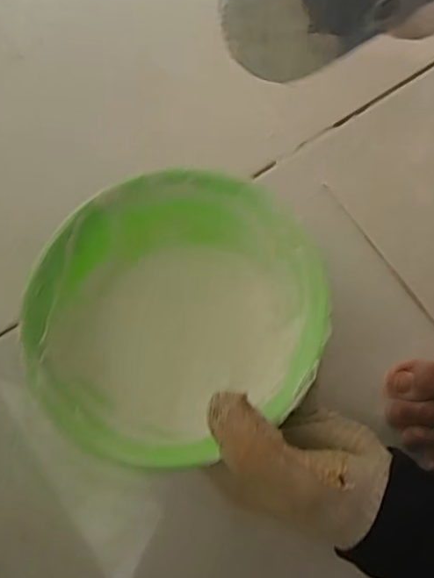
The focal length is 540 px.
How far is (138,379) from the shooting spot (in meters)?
0.308

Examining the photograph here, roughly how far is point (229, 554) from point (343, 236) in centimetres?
27.2

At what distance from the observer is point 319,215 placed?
410 millimetres

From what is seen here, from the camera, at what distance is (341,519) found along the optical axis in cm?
25.9

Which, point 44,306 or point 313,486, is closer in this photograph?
point 313,486

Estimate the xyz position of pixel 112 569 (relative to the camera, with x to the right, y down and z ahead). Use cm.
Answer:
(-8.1, 21.7, 40.7)

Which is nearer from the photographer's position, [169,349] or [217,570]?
[169,349]

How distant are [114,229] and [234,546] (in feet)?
0.933

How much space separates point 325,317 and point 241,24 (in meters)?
0.142

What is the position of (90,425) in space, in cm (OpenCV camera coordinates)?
(-6.7, 7.3, 28.5)

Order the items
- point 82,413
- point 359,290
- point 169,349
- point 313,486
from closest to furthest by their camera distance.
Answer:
point 313,486 → point 82,413 → point 169,349 → point 359,290

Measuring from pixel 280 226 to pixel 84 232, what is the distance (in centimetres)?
11.5

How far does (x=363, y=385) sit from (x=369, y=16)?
9.09 inches

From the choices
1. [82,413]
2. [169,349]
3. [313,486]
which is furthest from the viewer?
[169,349]

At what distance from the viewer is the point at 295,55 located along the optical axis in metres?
0.257

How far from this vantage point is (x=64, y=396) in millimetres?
291

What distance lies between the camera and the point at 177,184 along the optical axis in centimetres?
32.3

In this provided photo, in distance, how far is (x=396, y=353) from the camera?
1.246 feet

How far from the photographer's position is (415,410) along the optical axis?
0.369m

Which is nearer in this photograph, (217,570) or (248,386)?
(248,386)

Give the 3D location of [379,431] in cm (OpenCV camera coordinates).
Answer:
(11.3, 10.0, 37.0)

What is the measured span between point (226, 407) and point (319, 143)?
274 millimetres

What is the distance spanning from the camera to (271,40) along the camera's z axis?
0.245m
